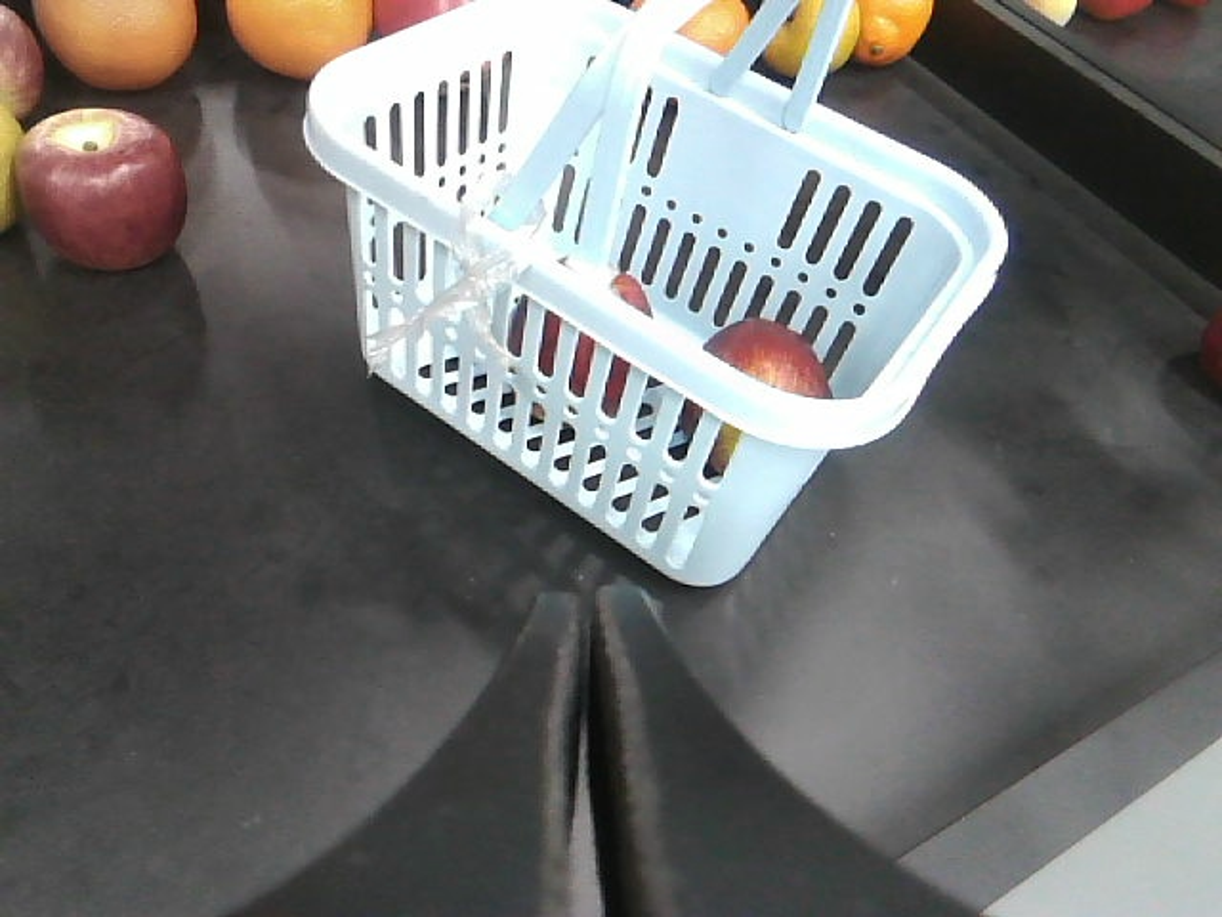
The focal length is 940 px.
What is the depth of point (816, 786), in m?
0.39
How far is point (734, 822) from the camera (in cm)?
6.8
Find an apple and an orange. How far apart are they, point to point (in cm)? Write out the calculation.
Apple: pixel (100, 170), depth ≈ 47.5 cm
Orange: pixel (117, 42), depth ≈ 58.1 cm
Offset across the image ≈ 11.4 cm
Depth offset = 58.1 − 47.5 = 10.6 cm
Straight-line distance = √(offset across the image² + depth offset²) = √(11.4² + 10.6²) = 15.6 cm
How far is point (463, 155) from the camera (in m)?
0.50
